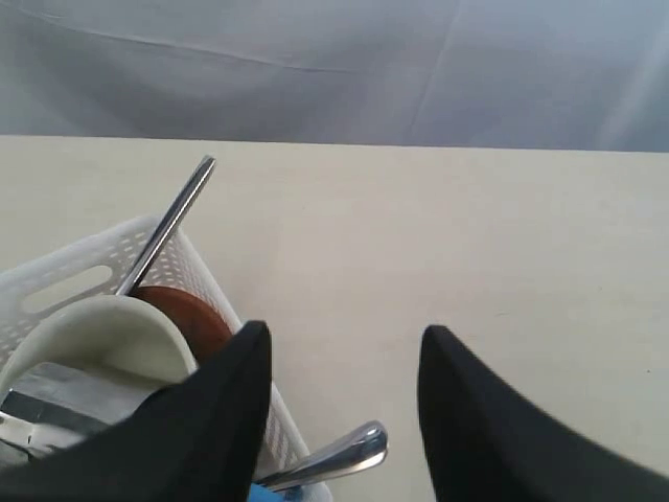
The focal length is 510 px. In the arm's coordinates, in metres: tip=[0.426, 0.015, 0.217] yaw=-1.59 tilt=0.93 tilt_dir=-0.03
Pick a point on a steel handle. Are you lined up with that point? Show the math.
Steel handle: pixel (335, 455)
Where the gripper would land, going straight down: (323, 462)
Offset right in the picture ≈ 0.005 m
Offset up in the picture ≈ 0.003 m
Picture right, in the arm's axes = (cos(yaw), sin(yaw)) = (cos(-1.59), sin(-1.59)) = (-0.019, -1.000)
Picture up, in the arm's axes = (-sin(yaw), cos(yaw)) = (1.000, -0.019)
Move = offset right × picture right + offset up × picture up = 0.005 × (-0.019, -1.000) + 0.003 × (1.000, -0.019) = (0.003, -0.005) m
Target = tip + move = (0.426, 0.015) + (0.003, -0.005) = (0.429, 0.010) m
Length of the move = √(0.003² + (-0.005)²) = 0.006 m
Lined up (within 0.02 m)? 0.006 < 0.02, so yes
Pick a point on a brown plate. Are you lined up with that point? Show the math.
Brown plate: pixel (188, 313)
Where the gripper would land, going straight down: (323, 462)
Offset right in the picture ≈ -0.082 m
Offset up in the picture ≈ 0.089 m
Picture right, in the arm's axes = (cos(yaw), sin(yaw)) = (cos(-1.59), sin(-1.59)) = (-0.019, -1.000)
Picture up, in the arm's axes = (-sin(yaw), cos(yaw)) = (1.000, -0.019)
Move = offset right × picture right + offset up × picture up = -0.082 × (-0.019, -1.000) + 0.089 × (1.000, -0.019) = (0.091, 0.080) m
Target = tip + move = (0.426, 0.015) + (0.091, 0.080) = (0.517, 0.095) m
Length of the move = √(0.091² + 0.080²) = 0.121 m
Lined up (within 0.02 m)? 0.121 ≥ 0.02, so no
